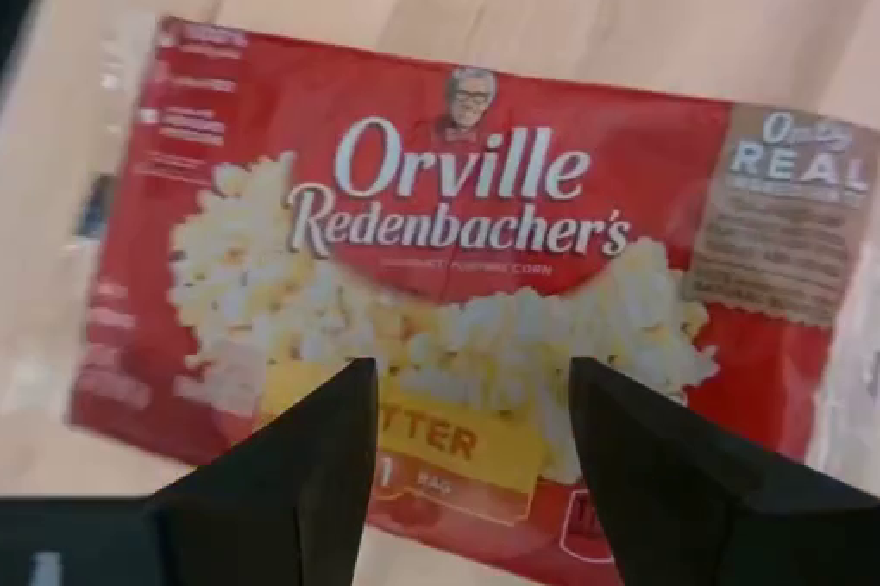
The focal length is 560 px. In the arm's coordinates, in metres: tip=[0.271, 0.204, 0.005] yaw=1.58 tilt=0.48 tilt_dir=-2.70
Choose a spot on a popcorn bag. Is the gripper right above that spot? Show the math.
Popcorn bag: pixel (471, 224)
Spot straight below the gripper: (480, 378)
Offset right in the image: about -0.002 m
Offset up in the image: about 0.030 m
Image right, in the arm's axes = (cos(yaw), sin(yaw)) = (cos(1.58), sin(1.58)) = (-0.009, 1.000)
Image up, in the arm's axes = (-sin(yaw), cos(yaw)) = (-1.000, -0.009)
Move = offset right * image right + offset up * image up = -0.002 * (-0.009, 1.000) + 0.030 * (-1.000, -0.009) = (-0.030, -0.002) m
New position = tip + move = (0.271, 0.204) + (-0.030, -0.002) = (0.241, 0.202) m
Distance to move = sqrt((-0.030)^2 + (-0.002)^2) = 0.030 m
Lined up (within 0.02 m)? 0.030 >= 0.02, so no
